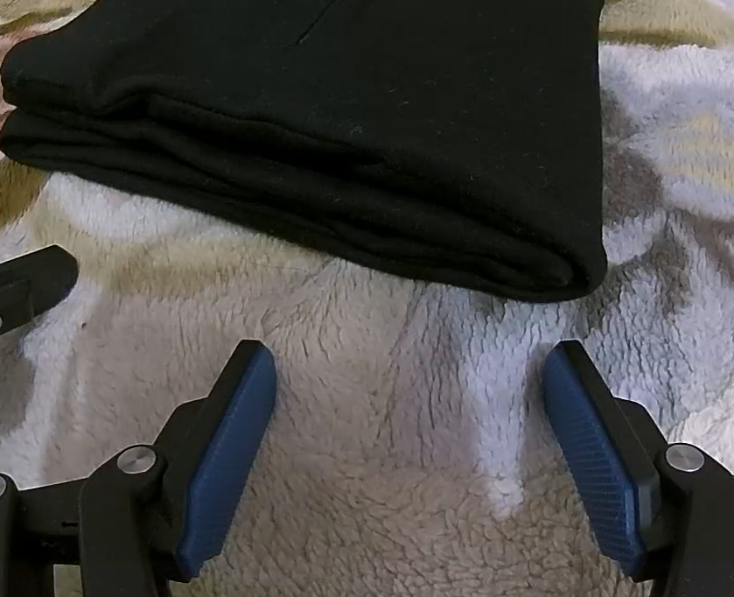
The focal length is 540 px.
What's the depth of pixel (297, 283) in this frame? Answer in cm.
approx. 13.8 centimetres
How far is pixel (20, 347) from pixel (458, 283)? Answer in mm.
approx. 128 millimetres
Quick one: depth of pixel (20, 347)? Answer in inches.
approx. 5.4 inches
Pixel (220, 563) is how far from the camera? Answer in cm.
approx. 10.5 centimetres
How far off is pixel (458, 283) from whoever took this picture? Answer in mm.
approx. 132 millimetres
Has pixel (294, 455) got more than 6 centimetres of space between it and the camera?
yes
